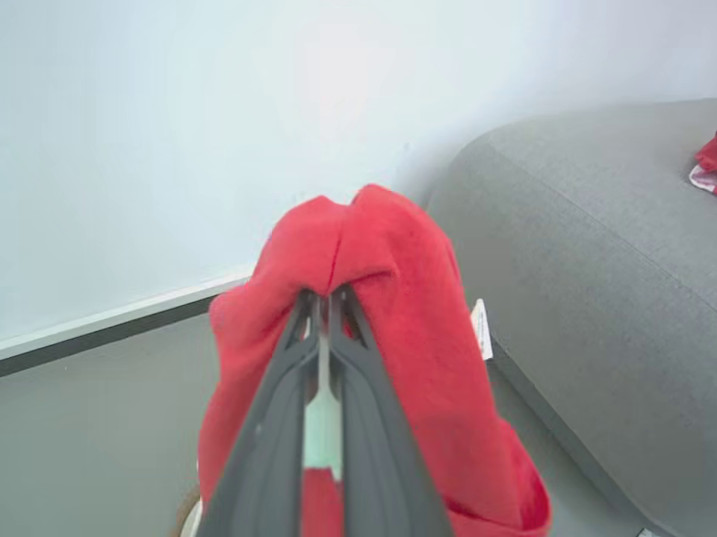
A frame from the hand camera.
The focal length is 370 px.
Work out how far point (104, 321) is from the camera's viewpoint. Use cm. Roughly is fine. about 50 centimetres
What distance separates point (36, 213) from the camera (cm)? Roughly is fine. about 37 centimetres
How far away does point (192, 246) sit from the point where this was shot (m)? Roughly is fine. about 0.51 metres
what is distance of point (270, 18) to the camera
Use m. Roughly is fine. about 0.37 metres
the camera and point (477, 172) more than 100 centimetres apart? no
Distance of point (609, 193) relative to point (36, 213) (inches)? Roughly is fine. about 25 inches
